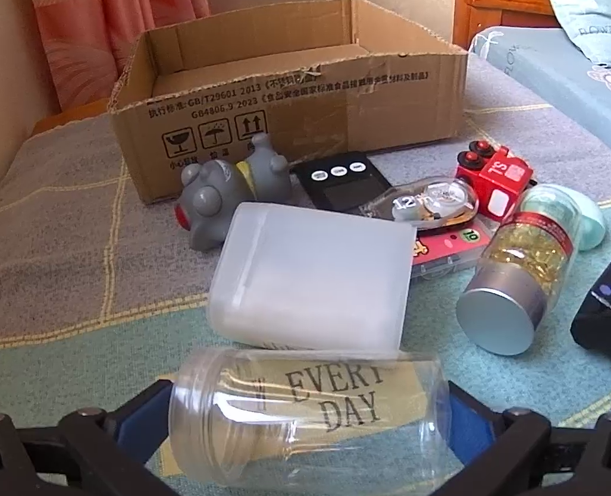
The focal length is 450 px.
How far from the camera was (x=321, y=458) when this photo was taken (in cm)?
11.6

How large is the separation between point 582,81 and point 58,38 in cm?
94.4

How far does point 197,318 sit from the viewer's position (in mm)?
228

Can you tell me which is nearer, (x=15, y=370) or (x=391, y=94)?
(x=15, y=370)

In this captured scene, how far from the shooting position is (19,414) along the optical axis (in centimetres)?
18.4

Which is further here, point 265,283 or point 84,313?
point 84,313

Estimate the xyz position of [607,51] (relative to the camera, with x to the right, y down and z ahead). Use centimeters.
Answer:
(74.5, -50.8, 83.8)

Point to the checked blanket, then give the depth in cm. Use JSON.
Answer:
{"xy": [62, 263], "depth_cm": 26.0}

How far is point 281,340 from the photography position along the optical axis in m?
0.185

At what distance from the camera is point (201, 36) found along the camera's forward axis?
45.3 centimetres

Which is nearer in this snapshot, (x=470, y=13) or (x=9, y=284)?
(x=9, y=284)

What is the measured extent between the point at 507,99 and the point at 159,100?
0.343m

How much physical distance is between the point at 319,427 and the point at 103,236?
0.740 feet

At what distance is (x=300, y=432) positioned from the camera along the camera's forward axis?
117 mm

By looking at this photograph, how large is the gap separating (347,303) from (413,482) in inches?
3.11

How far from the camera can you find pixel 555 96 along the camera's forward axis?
77.0 centimetres

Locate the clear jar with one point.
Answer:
(306, 426)

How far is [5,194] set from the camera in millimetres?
340

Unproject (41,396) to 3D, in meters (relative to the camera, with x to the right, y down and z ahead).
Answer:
(-0.139, 0.075, 0.193)
